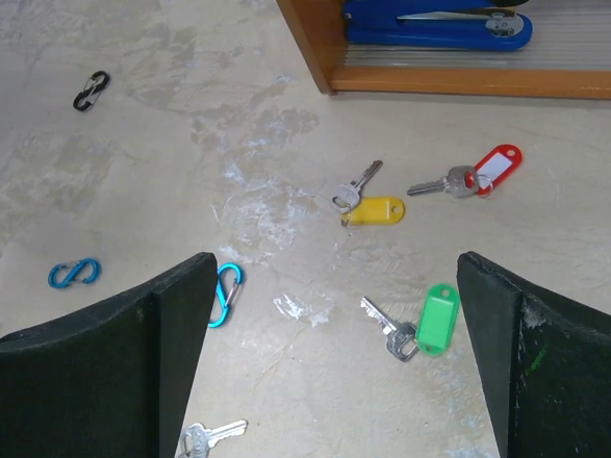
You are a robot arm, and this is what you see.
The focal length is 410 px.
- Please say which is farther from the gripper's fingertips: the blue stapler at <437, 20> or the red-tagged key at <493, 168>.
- the blue stapler
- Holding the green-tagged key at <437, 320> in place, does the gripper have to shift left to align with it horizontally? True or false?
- false
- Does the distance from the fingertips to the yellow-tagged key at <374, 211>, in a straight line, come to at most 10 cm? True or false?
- false
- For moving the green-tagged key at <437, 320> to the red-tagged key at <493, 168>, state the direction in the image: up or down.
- up
